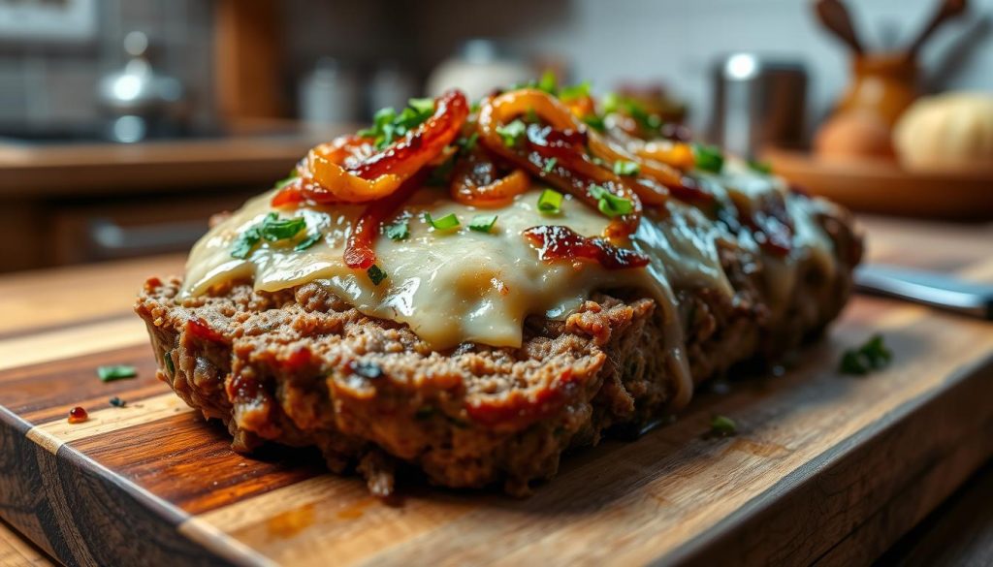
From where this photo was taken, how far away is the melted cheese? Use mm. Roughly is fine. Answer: Around 341 millimetres.
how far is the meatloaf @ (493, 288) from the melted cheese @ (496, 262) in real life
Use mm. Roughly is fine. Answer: Around 8 millimetres.
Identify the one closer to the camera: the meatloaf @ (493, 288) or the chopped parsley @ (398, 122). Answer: The meatloaf, I think.
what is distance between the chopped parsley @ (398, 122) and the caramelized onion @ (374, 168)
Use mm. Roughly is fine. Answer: I'd say 30 millimetres.
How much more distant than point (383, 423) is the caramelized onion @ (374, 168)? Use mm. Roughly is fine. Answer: The caramelized onion @ (374, 168) sits 55 millimetres further back.
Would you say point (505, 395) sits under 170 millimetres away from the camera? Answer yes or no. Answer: no
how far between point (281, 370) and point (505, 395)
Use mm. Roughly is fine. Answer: It's about 51 millimetres.
